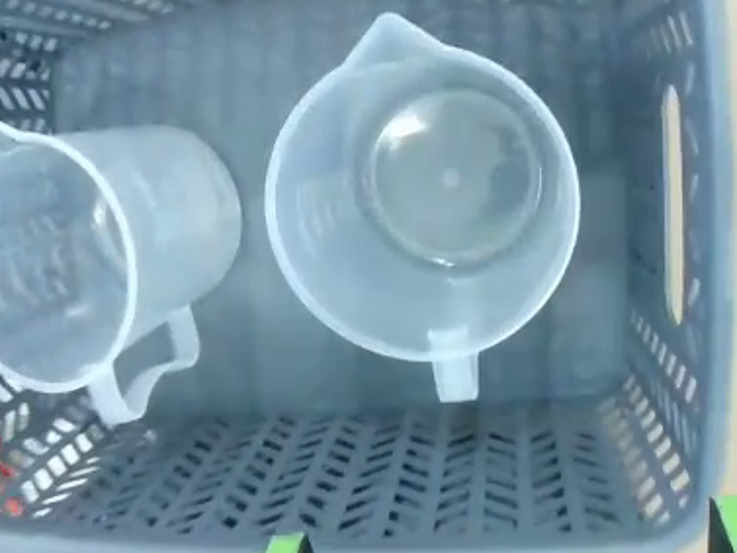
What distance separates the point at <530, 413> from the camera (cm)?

Roughly 31.7 centimeters.

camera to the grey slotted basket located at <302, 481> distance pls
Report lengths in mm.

The camera is 283 millimeters from the grey slotted basket located at <302, 481>.

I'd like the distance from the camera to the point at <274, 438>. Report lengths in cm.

It's about 32.4 centimeters away.

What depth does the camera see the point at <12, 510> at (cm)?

Close to 27.6 centimeters.

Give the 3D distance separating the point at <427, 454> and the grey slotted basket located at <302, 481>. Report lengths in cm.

That's roughly 5.5 centimeters.

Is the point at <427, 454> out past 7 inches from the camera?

yes

